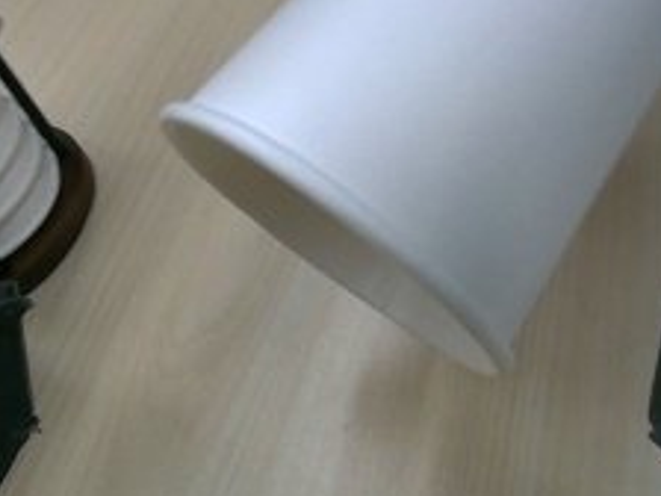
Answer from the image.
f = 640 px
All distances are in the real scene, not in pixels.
dist the spot at pixel (346, 426) to the spot at pixel (606, 494): 2.7 in
the spot at pixel (618, 237) distance from the spot at pixel (367, 143): 5.2 in
the spot at pixel (346, 426) vs the spot at pixel (606, 494) nearer camera: the spot at pixel (606, 494)
camera-to-spot at pixel (618, 237) distance: 7.9 in
farther item, the spot at pixel (538, 364) vs the spot at pixel (367, 143): the spot at pixel (538, 364)
the spot at pixel (178, 391) camera distance: 8.3 in
depth of the spot at pixel (520, 438): 6.8 in
